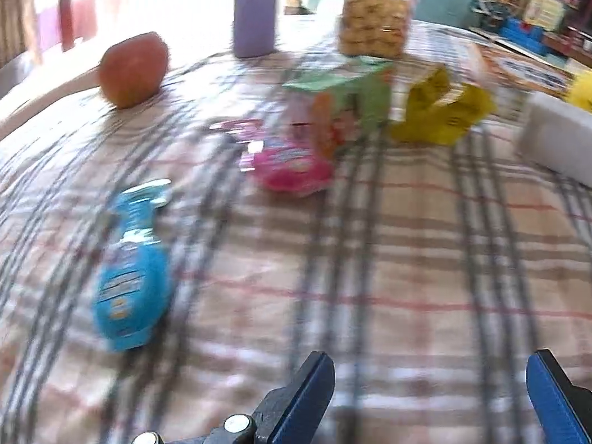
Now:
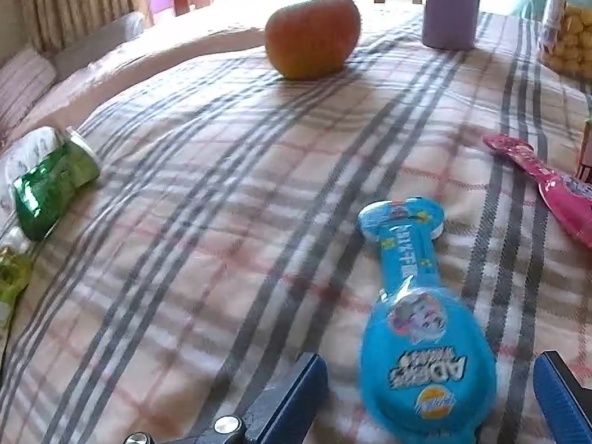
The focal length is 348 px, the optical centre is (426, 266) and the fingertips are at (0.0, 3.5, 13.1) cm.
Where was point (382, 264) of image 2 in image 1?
[122, 230]
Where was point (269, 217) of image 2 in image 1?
[73, 214]
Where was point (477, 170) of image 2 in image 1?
[207, 151]
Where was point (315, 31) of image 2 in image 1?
[131, 65]
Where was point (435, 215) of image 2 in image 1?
[159, 190]
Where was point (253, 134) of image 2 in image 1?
[76, 159]
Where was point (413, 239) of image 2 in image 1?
[140, 209]
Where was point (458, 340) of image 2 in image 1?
[141, 266]
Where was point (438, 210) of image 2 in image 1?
[164, 186]
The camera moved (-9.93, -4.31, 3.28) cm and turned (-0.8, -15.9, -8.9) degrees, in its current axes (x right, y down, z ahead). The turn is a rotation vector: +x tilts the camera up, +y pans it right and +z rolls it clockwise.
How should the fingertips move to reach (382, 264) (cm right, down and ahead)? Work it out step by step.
In image 1: (122, 230)
Lens distortion: too large to triangulate
Depth ≈ 13.7 cm
Right of the camera = (x − centre x) × depth ÷ focal length = (382 − 426) × 13.7 ÷ 348 = -1.7 cm
Down from the camera = (y − centre y) × depth ÷ focal length = (264 − 266) × 13.7 ÷ 348 = -0.1 cm
From the fingertips = (right, down, depth) − fingertips = (-1.7, -0.1, 13.7) − (0.0, 3.5, 13.1) = (-1.7, -3.6, 0.6) cm
If I closed now, would that point be between the fingertips? no
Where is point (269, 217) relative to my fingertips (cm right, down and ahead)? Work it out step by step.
In image 1: (73, 214)
Lens distortion: too large to triangulate
Depth ≈ 15.0 cm
Right of the camera ≈ -7.4 cm
Down from the camera ≈ -2.3 cm
From the fingertips = (right, down, depth) − fingertips = (-7.4, -2.3, 15.0) − (0.0, 3.5, 13.1) = (-7.4, -5.8, 1.9) cm
If I closed now, would that point be between the fingertips? no
